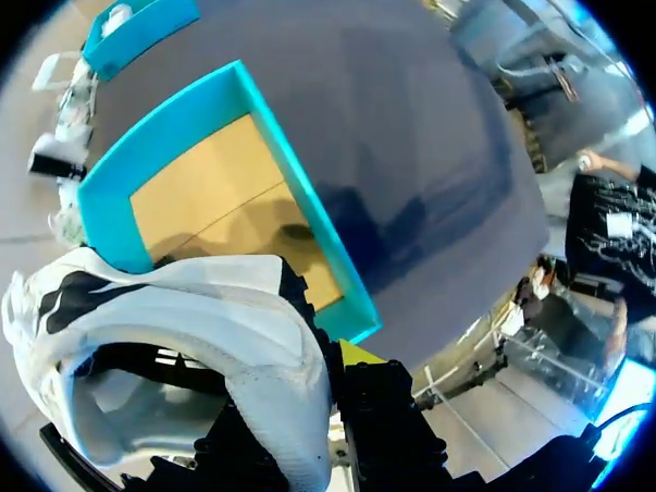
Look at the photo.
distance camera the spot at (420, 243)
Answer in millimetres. 398
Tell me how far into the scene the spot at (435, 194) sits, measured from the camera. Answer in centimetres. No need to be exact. 40
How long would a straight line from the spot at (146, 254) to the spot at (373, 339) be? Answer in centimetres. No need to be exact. 45
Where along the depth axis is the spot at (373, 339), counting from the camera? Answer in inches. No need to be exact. 16
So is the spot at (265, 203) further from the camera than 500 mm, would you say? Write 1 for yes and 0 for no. 0
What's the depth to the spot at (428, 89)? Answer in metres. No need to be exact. 0.38
